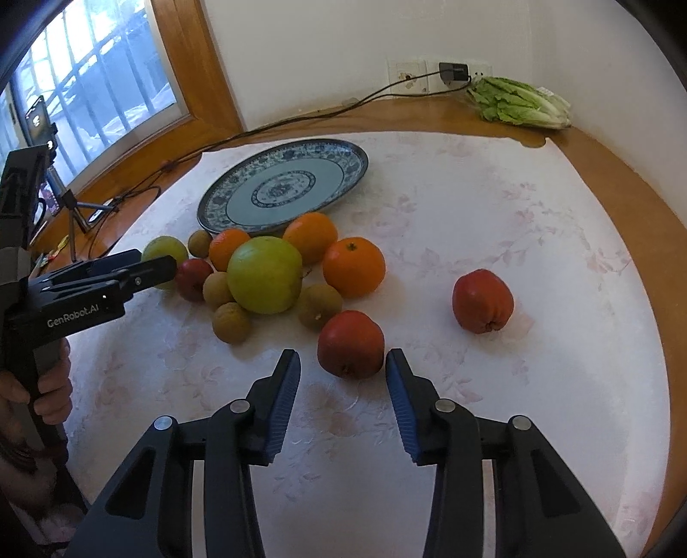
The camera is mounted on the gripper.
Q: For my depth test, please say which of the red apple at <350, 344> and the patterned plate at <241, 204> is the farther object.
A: patterned plate
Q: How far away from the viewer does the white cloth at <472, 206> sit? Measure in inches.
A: 7.5
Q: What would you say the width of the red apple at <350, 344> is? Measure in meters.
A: 0.030
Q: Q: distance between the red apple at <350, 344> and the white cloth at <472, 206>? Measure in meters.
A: 0.158
